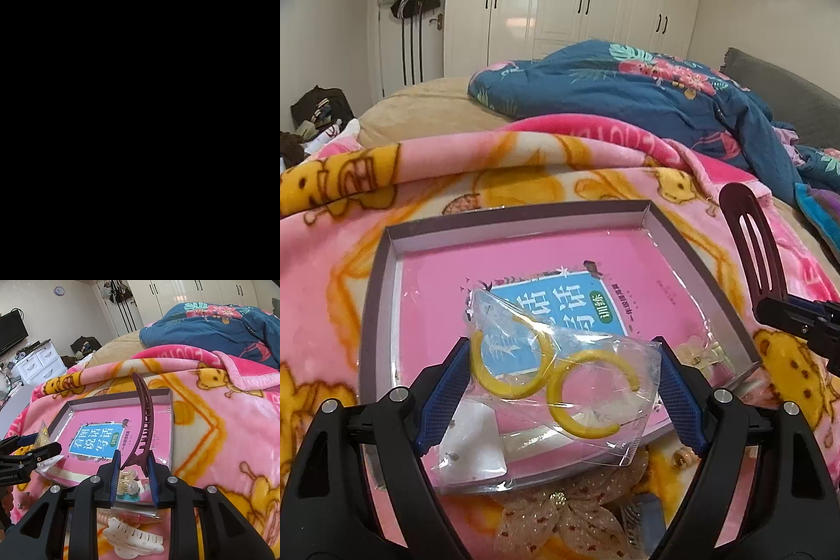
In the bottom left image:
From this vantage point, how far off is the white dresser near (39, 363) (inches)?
I'd estimate 40.8 inches.

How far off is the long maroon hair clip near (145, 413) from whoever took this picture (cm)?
Looks like 12.7 centimeters.

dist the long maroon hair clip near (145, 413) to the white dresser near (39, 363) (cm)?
I get 153.9 centimeters.

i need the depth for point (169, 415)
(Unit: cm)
About 27.1 centimeters.

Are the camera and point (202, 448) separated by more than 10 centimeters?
Yes

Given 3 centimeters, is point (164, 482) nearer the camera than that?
No

